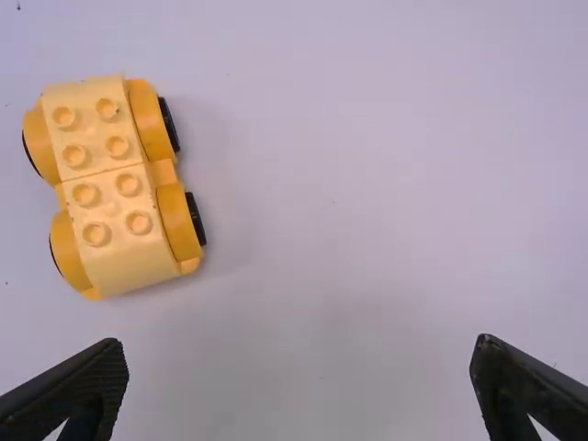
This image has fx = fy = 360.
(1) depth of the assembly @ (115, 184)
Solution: 137 mm
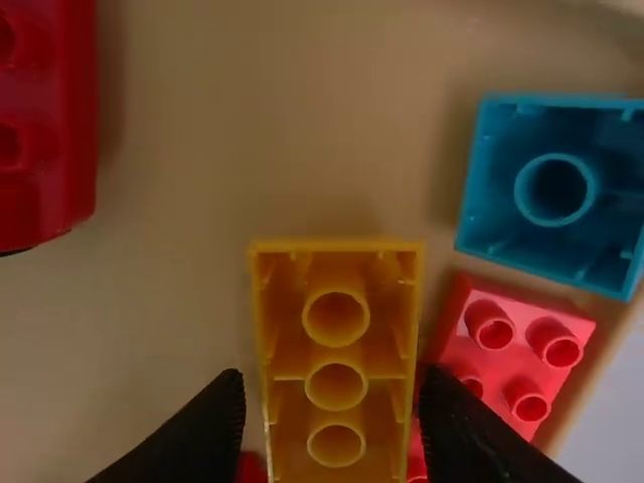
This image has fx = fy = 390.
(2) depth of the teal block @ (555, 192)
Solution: 77 mm
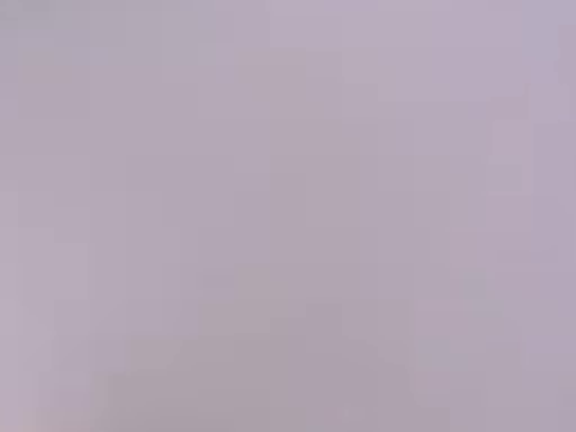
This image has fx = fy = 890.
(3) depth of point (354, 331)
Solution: 275 mm
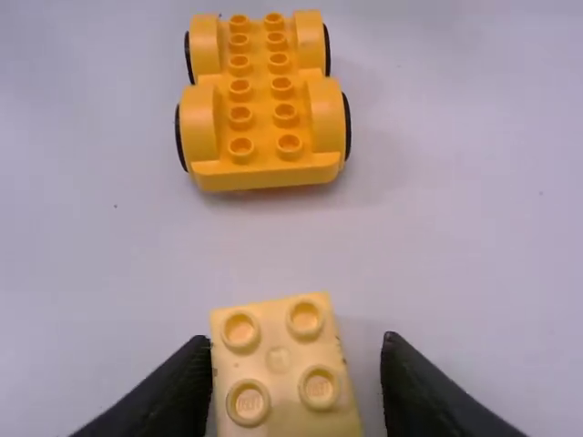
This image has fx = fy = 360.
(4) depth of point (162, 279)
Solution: 118 mm
